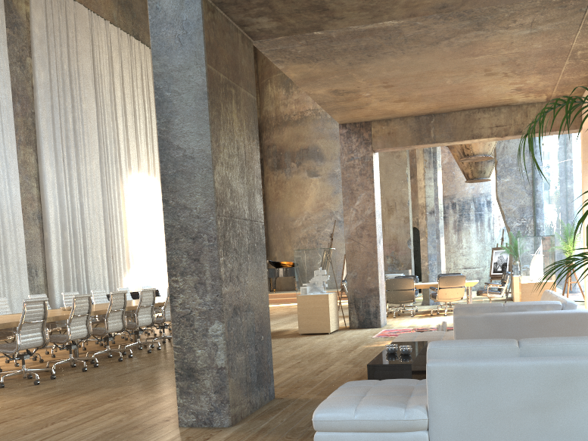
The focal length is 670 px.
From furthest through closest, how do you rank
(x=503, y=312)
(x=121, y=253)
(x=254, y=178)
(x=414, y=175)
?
1. (x=414, y=175)
2. (x=121, y=253)
3. (x=503, y=312)
4. (x=254, y=178)

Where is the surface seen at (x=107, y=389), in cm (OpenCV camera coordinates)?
(-205, 184, 719)

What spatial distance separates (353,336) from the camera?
36.3 feet

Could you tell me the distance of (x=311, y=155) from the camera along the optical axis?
88.3 ft

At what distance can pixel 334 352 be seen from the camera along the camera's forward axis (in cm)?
913

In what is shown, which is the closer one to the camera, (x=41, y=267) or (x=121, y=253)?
(x=41, y=267)

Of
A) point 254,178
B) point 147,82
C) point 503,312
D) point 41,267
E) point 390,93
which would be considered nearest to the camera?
point 254,178

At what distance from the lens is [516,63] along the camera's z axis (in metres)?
9.51

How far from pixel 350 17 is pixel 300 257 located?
3366cm

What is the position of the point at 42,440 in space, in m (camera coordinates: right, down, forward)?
(-1.92, 1.67, 4.96)

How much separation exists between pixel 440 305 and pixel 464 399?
40.9ft

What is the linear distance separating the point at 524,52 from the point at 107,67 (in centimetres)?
1427

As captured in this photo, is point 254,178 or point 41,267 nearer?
point 254,178

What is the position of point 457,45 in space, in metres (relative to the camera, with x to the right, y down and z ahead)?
(2.03, -2.15, 8.59)

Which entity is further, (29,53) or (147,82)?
(147,82)

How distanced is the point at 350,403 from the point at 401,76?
22.4 feet

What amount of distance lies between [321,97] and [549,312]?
18.1ft

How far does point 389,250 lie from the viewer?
1938cm

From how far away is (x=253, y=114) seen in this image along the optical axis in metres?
6.15

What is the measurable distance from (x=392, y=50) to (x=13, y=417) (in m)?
6.07

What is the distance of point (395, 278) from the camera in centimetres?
1439

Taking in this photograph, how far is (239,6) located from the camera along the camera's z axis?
5.51 meters

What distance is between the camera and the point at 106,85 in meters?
20.1
